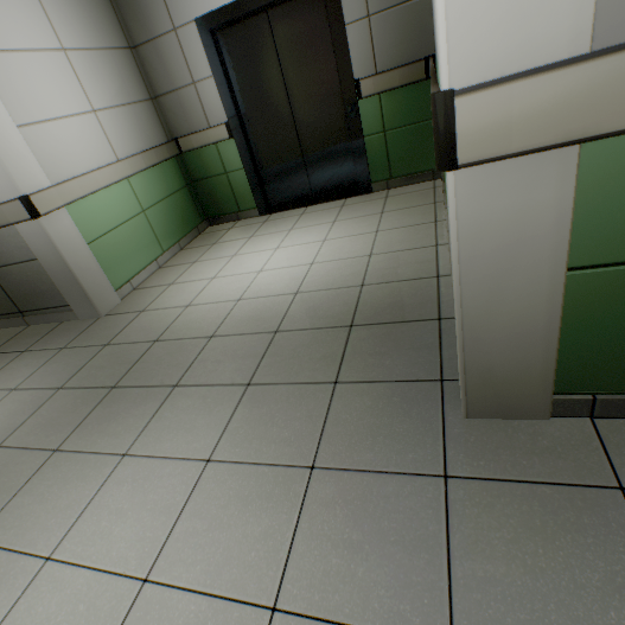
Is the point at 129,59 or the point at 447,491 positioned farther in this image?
the point at 129,59

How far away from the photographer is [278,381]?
6.65 ft

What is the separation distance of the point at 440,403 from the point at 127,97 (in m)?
4.51

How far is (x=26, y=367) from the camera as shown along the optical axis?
118 inches

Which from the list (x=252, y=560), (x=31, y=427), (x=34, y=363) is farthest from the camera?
(x=34, y=363)

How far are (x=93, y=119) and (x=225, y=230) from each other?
1.80m

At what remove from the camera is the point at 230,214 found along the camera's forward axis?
17.1 feet

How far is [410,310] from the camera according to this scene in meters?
2.29

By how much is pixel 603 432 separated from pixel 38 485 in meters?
2.46

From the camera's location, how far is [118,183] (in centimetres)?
391

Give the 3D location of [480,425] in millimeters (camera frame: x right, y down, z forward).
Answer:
(653, 443, 1485)

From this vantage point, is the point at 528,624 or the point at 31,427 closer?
the point at 528,624

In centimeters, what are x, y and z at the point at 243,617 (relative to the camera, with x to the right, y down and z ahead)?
(-21, 93, 109)

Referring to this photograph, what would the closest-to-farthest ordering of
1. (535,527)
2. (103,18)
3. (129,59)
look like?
(535,527), (103,18), (129,59)

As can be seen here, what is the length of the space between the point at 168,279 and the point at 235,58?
255 centimetres

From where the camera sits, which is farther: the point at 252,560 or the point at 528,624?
the point at 252,560

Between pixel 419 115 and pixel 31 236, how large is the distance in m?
3.87

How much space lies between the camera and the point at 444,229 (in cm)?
317

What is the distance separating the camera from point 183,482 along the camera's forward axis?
159cm

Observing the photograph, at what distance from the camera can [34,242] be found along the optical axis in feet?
10.4

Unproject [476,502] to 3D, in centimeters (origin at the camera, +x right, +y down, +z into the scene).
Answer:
(53, 62, 123)

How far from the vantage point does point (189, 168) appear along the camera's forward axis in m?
5.00

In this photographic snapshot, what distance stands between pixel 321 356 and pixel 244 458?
0.72 m
